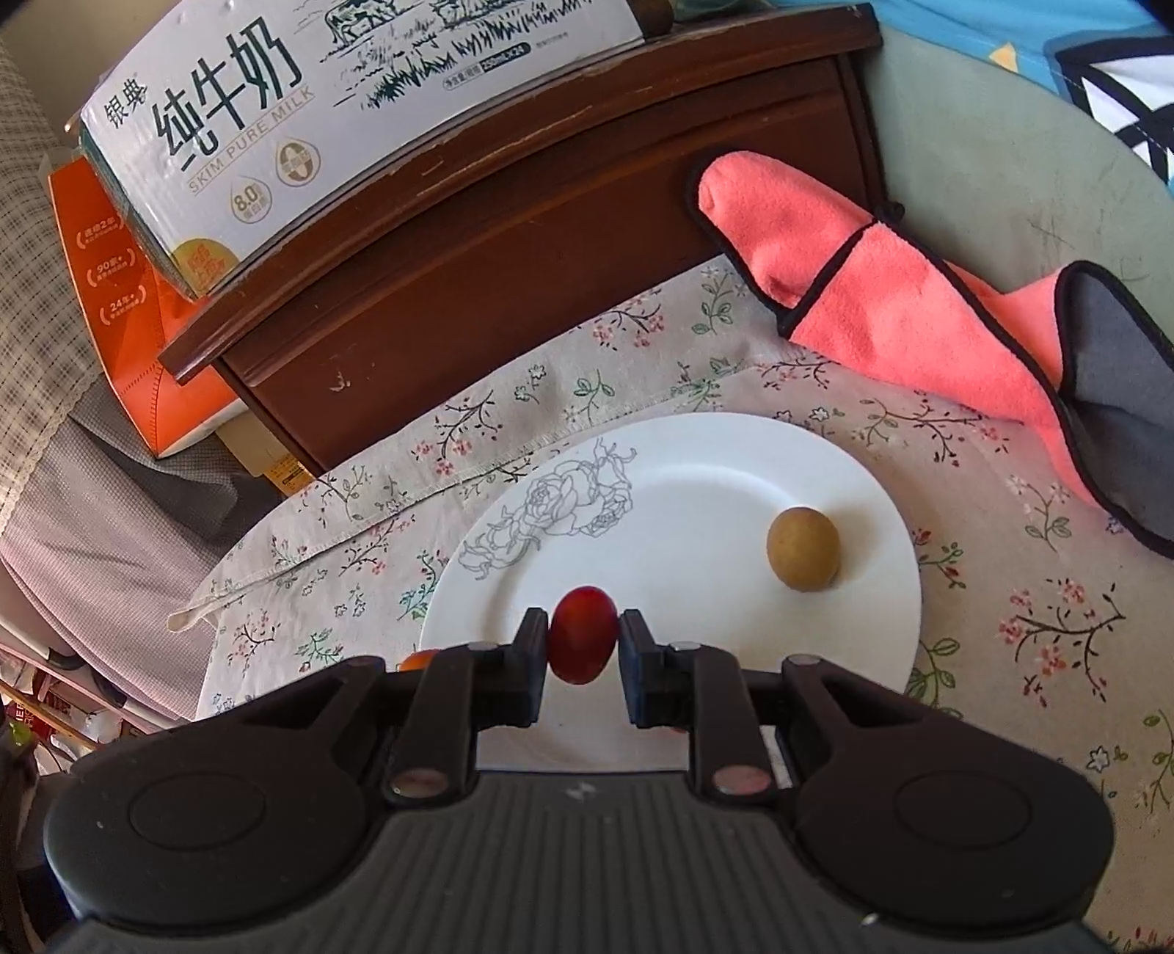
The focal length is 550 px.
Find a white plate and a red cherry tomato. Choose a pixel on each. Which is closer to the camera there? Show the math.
White plate: at (658, 511), depth: about 24.3 cm
Red cherry tomato: at (585, 624), depth: about 13.2 cm
Depths: 13.2 < 24.3
Closer to the camera: red cherry tomato
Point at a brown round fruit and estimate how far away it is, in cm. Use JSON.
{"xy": [800, 538], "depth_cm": 17.8}
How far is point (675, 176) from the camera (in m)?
0.268
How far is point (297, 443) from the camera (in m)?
0.358
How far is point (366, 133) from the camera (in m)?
0.259
